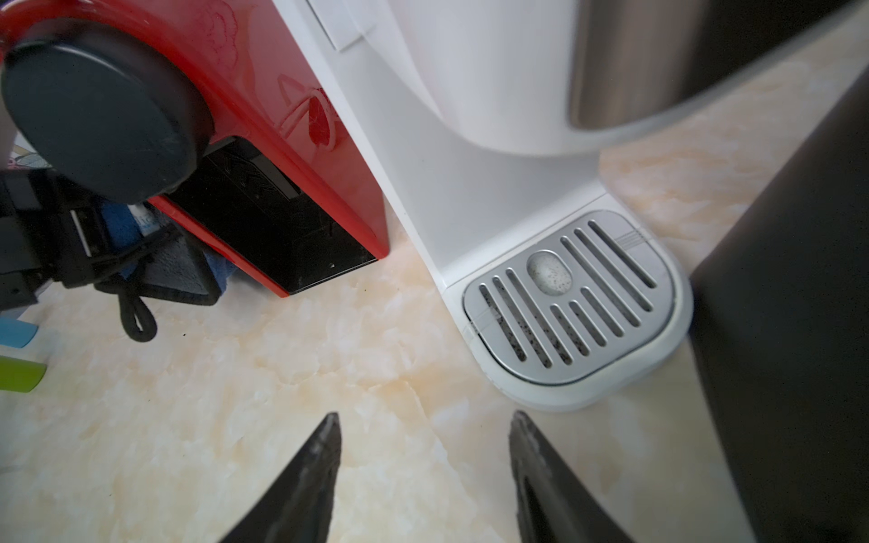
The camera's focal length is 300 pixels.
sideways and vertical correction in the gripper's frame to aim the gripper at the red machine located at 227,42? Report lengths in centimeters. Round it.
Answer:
11 cm to the left, then 11 cm up.
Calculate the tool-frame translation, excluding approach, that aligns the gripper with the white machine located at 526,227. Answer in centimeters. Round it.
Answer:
6 cm to the right, then 2 cm up.
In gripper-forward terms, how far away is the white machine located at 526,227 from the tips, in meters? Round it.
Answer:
0.12 m.
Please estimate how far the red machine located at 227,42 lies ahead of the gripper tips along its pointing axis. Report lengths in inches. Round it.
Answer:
5 in.
